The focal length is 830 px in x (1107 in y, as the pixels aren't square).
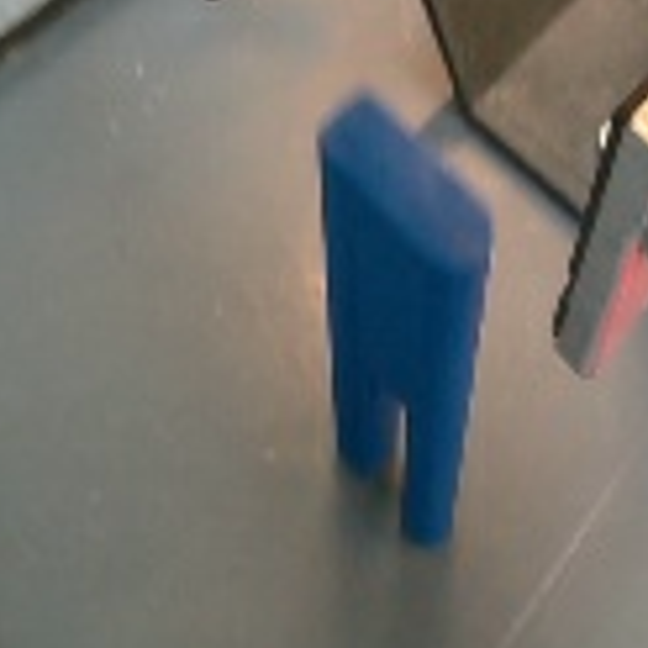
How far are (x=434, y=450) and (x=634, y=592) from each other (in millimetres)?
74

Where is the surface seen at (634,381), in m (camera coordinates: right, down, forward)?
(0.096, 0.013, 0.254)

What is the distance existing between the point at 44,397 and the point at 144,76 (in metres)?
0.11

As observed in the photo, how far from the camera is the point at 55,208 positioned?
0.29m

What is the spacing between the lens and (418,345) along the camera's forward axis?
0.572 feet

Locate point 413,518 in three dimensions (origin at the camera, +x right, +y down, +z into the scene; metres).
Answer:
(0.025, 0.040, 0.227)

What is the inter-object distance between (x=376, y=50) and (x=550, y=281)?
10.1cm

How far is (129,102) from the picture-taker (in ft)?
1.03

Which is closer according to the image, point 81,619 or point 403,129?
point 403,129

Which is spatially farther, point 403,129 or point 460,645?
point 460,645

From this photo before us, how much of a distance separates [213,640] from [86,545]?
44 millimetres

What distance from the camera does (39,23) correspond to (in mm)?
332

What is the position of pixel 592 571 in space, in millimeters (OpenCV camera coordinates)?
(75, 52, 230)

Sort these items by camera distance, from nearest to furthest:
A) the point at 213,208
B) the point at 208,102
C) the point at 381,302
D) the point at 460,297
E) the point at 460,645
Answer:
the point at 460,297 → the point at 381,302 → the point at 460,645 → the point at 213,208 → the point at 208,102

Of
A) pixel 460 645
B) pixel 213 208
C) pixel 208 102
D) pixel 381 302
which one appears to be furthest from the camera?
pixel 208 102

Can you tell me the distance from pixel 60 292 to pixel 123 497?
64 millimetres

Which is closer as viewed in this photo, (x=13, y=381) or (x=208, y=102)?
(x=13, y=381)

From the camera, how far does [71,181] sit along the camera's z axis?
11.75 inches

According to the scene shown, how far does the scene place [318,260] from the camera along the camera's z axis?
0.915 ft

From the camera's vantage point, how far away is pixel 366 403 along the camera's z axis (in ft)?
0.71

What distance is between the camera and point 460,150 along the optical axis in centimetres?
29.7

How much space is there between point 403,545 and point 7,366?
0.13m

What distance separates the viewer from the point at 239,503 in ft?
0.80
